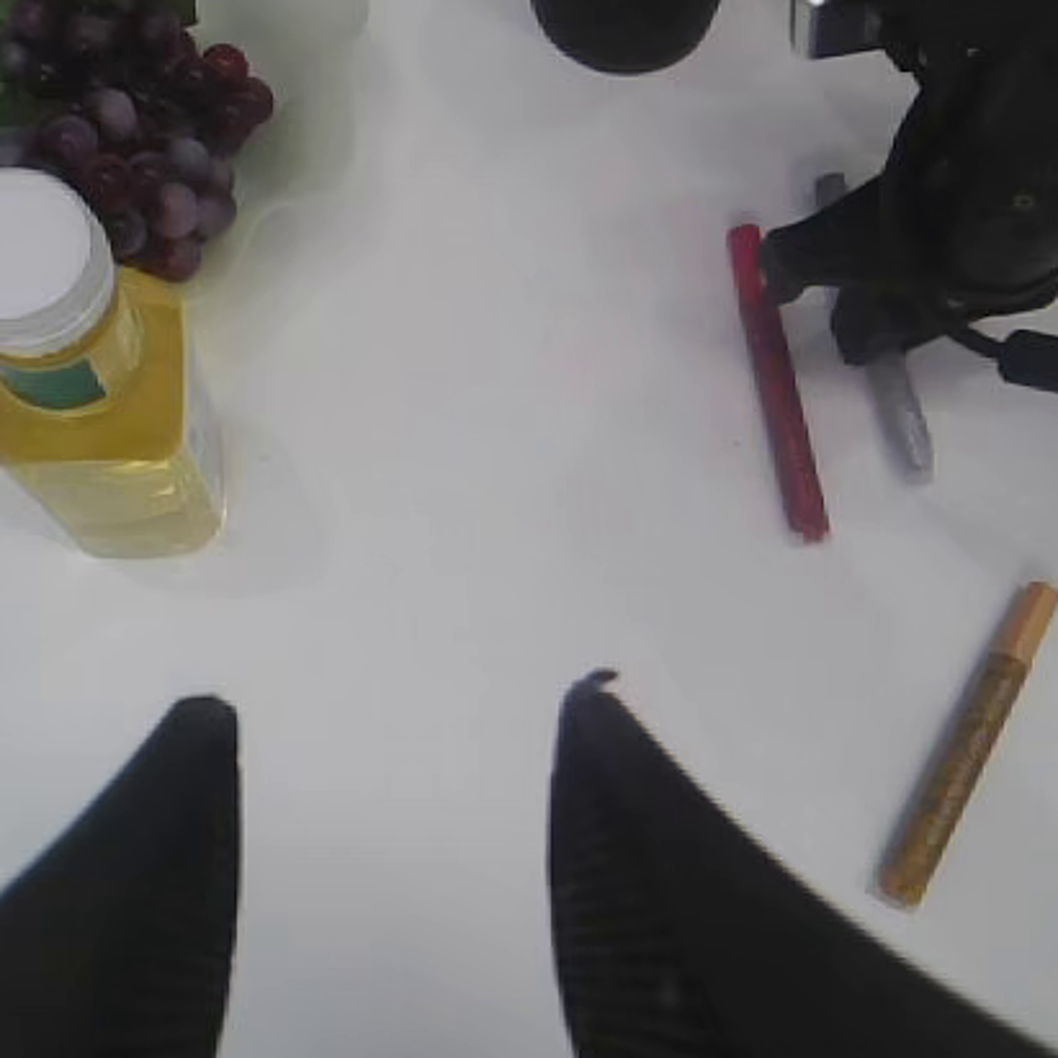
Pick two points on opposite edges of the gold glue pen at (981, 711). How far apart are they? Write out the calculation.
True size ≈ 12.9 cm
Edge pixels: (891, 901), (1044, 580)
Apparent size = √((1044 − 891)² + (901 − 580)²) = 356 px
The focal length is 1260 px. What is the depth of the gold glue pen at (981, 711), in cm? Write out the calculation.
Distance from the camera = focal length × true size ÷ apparent size = 1260 × 12.9 ÷ 356 = 45.7 cm
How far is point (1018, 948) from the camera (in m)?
0.44
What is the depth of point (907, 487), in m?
0.48
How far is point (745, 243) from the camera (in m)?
0.50
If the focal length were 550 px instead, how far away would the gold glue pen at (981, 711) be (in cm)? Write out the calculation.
Distance from the camera = focal length × true size ÷ apparent size = 550 × 12.9 ÷ 356 = 19.9 cm
